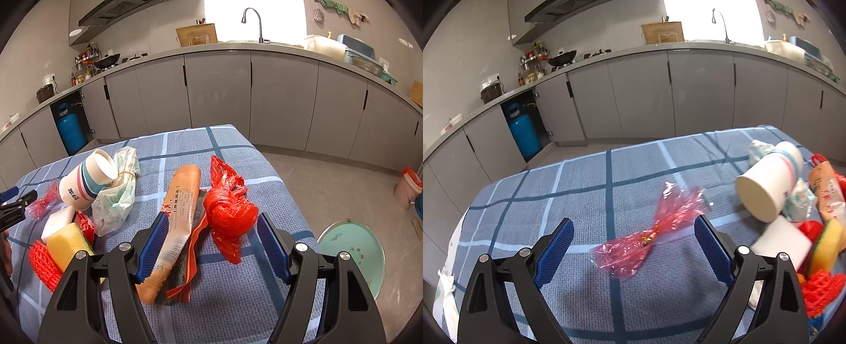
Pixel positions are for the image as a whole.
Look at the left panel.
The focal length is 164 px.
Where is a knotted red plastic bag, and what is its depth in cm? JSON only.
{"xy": [230, 211], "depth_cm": 14.0}
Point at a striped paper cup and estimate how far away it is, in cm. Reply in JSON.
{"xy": [84, 182], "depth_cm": 17.1}
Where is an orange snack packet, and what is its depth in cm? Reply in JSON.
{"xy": [175, 219], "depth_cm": 16.4}
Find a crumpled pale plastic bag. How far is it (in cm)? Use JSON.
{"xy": [116, 196], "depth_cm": 18.7}
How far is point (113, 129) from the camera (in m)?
1.399
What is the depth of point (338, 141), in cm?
91.3
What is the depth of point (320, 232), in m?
0.652
